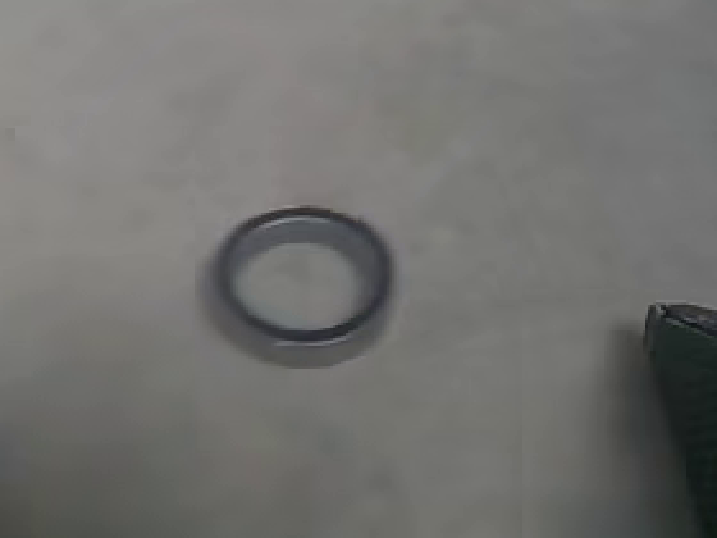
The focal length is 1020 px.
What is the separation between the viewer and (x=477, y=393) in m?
0.103

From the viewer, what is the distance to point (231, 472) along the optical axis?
96mm

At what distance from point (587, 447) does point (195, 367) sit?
0.126 ft

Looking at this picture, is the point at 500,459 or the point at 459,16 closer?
the point at 500,459

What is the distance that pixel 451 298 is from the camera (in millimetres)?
109

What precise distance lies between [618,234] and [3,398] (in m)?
0.067

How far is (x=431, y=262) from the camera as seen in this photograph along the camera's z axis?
11.1cm

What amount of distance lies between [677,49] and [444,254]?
0.142 feet

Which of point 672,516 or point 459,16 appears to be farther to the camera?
point 459,16

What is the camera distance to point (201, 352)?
0.339 ft

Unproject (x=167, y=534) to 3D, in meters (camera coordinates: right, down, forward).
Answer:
(-0.018, 0.024, 0.092)

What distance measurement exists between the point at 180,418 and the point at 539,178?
4.9 centimetres

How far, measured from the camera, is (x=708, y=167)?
0.120 meters

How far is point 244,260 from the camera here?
110 mm

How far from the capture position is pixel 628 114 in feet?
0.408

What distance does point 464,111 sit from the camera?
0.406 ft

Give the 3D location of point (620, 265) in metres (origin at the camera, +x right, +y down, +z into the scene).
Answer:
(0.027, 0.000, 0.112)

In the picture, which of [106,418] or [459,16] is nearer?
[106,418]

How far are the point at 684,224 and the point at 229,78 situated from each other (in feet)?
0.182

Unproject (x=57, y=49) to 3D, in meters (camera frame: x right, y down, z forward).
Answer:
(-0.039, -0.029, 0.129)

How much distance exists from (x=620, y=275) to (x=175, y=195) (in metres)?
0.049
